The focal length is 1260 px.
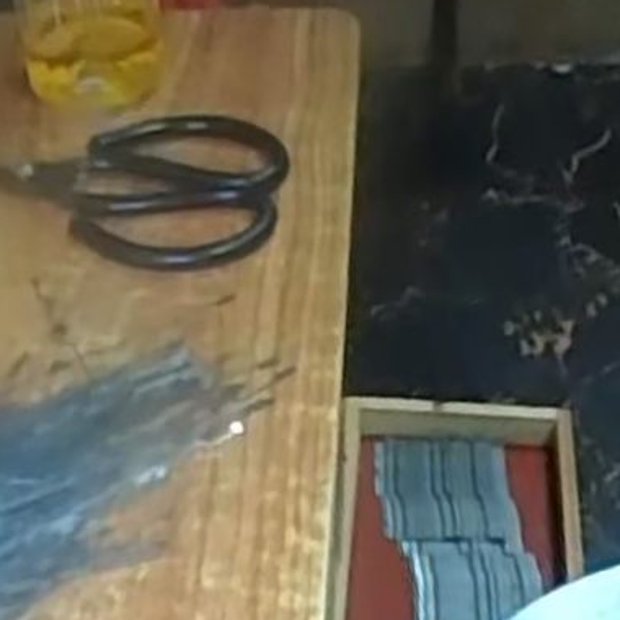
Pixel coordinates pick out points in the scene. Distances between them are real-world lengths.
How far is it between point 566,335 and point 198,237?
1.075 metres

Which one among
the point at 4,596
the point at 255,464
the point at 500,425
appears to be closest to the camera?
the point at 4,596

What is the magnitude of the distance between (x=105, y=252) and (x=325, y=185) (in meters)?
0.107

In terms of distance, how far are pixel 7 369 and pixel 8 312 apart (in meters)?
0.035

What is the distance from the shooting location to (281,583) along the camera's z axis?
417 mm

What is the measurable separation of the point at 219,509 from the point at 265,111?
250 millimetres

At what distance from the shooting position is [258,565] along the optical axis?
423mm

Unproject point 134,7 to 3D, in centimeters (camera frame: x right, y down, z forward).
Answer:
(-9.1, -15.6, 64.5)

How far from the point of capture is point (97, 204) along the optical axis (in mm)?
564

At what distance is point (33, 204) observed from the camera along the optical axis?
22.08 inches

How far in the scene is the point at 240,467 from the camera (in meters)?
0.452

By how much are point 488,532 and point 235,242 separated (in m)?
0.655

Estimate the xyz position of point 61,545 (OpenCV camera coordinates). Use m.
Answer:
(-0.085, 0.080, 0.426)

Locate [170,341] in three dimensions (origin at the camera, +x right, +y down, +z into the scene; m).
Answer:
(-0.055, 0.013, 0.496)

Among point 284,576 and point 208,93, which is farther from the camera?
point 208,93

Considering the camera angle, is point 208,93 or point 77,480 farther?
point 208,93

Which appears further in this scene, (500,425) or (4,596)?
(500,425)

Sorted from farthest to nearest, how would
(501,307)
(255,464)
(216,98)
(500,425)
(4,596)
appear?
(501,307) > (500,425) > (216,98) > (255,464) > (4,596)

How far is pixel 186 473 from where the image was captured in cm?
45.0

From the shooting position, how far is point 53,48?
0.631 meters

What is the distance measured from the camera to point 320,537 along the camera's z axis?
0.428 meters

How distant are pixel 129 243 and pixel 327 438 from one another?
0.451 feet

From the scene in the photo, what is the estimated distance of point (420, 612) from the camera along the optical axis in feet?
3.514
